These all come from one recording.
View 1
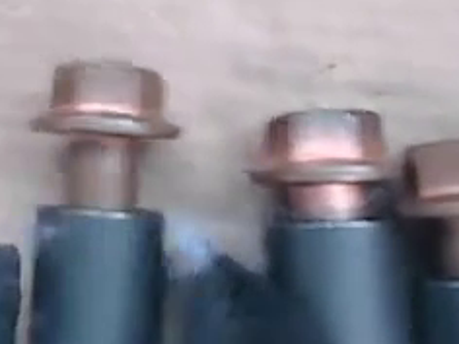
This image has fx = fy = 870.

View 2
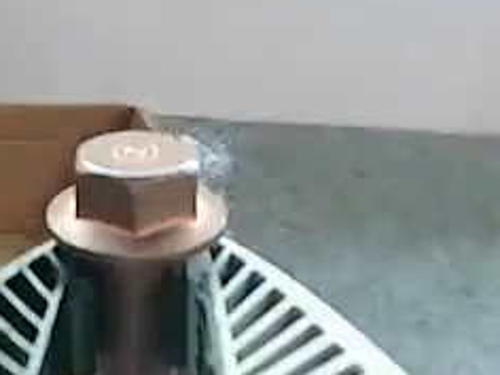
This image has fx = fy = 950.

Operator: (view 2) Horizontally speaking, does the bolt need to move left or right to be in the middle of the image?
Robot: right
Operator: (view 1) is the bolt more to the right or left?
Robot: right
